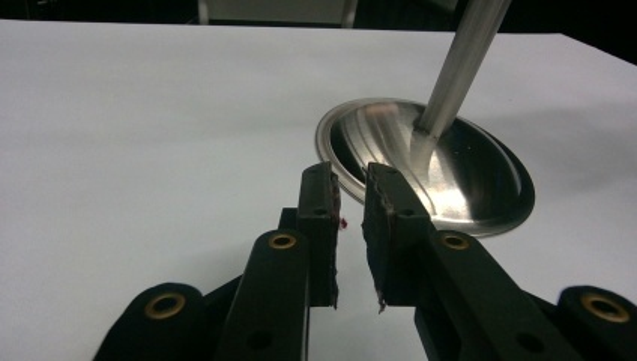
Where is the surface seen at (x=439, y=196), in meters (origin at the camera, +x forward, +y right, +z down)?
(0.189, 0.070, 0.009)

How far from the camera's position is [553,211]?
201 mm

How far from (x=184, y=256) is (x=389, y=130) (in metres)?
0.161

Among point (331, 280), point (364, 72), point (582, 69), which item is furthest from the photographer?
point (582, 69)

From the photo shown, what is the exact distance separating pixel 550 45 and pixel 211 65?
0.532 metres

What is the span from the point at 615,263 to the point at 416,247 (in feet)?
0.567

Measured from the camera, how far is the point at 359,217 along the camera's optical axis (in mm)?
172

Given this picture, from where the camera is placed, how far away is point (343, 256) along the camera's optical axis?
0.152m

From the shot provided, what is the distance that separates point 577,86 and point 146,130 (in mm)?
465

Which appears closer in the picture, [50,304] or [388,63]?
[50,304]

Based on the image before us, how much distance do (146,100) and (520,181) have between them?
25.8 centimetres

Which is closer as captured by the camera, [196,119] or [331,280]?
[331,280]

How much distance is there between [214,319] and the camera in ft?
0.211

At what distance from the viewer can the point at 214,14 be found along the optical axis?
147.7cm

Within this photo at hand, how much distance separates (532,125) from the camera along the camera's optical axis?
0.288 meters

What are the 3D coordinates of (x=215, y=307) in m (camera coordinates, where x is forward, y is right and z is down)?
(0.065, -0.021, 0.025)

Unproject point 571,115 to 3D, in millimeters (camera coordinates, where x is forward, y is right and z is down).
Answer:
(321, 251, -66)

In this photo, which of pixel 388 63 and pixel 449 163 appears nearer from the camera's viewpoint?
pixel 449 163

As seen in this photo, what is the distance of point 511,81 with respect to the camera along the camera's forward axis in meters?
0.366

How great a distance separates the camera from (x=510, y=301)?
0.053 meters

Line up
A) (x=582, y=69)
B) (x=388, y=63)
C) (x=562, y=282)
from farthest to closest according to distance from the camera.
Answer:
(x=582, y=69)
(x=388, y=63)
(x=562, y=282)

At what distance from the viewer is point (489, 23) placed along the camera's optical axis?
6.37 inches

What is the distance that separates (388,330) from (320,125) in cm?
14.2
